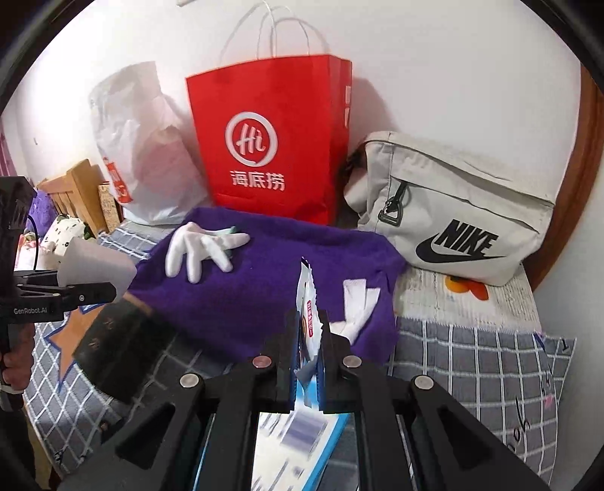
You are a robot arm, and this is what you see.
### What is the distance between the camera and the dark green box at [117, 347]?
170 millimeters.

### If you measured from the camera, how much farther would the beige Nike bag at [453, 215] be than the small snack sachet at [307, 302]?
144 millimeters.

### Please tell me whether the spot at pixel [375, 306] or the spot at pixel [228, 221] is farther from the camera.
The spot at pixel [228, 221].

